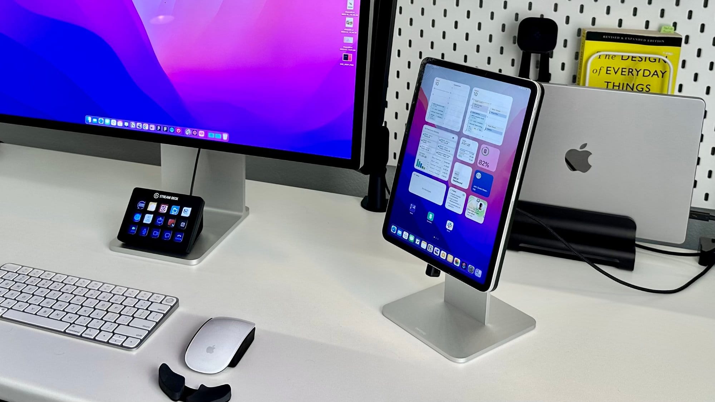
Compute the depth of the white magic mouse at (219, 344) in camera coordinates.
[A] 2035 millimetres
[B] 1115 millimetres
[B]
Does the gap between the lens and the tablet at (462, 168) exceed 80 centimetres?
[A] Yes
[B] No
[A]
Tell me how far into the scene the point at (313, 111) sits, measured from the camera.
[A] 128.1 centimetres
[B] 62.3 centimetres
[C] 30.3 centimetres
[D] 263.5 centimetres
[A]
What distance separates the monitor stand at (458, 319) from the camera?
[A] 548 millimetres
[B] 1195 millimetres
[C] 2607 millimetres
[B]
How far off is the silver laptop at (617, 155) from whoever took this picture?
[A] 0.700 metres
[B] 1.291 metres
[B]
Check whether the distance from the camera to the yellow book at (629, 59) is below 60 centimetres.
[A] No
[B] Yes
[A]
